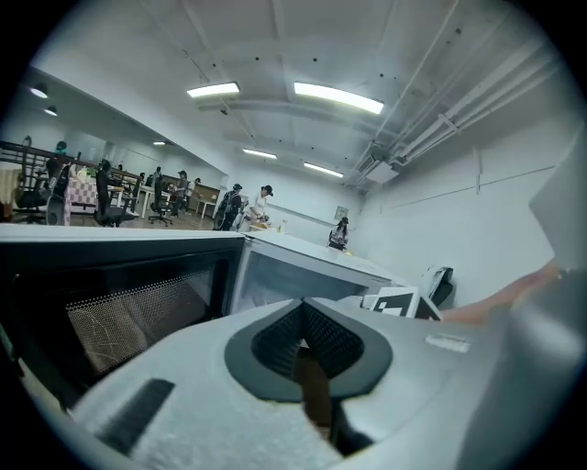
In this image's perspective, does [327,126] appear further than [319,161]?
No

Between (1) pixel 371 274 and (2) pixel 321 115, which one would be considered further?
(2) pixel 321 115

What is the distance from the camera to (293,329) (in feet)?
0.286

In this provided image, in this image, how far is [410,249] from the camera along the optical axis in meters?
2.035

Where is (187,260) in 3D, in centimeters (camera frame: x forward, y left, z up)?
(15.0, 14.4, -3.5)

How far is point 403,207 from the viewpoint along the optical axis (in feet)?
8.365

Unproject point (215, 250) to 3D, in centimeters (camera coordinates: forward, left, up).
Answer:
(19.8, 12.9, -2.6)

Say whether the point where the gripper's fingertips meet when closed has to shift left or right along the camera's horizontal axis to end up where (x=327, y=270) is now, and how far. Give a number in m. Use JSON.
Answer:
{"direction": "right", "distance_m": 0.053}

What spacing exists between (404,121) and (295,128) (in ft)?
8.409

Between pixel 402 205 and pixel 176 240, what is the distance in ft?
11.565

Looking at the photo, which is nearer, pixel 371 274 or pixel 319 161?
pixel 371 274

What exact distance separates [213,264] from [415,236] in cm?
284.1

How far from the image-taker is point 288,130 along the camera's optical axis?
10.931ft

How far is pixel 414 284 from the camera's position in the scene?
1689 millimetres

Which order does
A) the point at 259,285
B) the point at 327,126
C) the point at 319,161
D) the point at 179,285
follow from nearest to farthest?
1. the point at 179,285
2. the point at 259,285
3. the point at 327,126
4. the point at 319,161

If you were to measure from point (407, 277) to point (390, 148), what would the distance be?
2692 millimetres

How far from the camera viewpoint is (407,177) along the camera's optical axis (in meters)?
2.555

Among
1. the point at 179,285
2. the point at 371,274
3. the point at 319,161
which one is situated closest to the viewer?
the point at 179,285

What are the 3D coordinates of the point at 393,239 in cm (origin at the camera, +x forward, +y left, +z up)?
(261.0, -203.9, -12.1)

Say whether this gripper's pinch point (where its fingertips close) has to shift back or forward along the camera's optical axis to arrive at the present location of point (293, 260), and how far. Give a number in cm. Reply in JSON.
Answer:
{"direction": "forward", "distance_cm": 17.2}

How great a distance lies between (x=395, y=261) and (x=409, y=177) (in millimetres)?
1906

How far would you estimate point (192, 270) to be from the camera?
16.7 centimetres

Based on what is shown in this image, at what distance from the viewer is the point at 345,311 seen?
0.274ft

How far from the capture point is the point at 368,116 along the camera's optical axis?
6.618ft

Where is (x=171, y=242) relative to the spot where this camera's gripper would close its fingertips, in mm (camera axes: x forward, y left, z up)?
(10, 146, 43)

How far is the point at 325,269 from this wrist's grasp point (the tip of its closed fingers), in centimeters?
17.6

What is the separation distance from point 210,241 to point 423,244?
2.662 m
